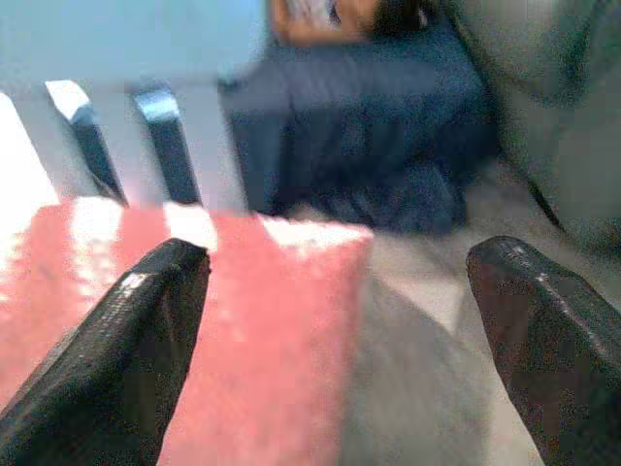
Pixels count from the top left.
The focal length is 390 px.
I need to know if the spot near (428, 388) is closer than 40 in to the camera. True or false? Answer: true
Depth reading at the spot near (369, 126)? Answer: Around 30.8 in.
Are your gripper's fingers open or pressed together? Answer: My gripper's fingers are open, with a wide gap between them.
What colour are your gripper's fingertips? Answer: Black.
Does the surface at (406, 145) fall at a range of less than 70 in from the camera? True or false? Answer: true
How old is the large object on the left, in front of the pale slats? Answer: Can't tell from a photo.
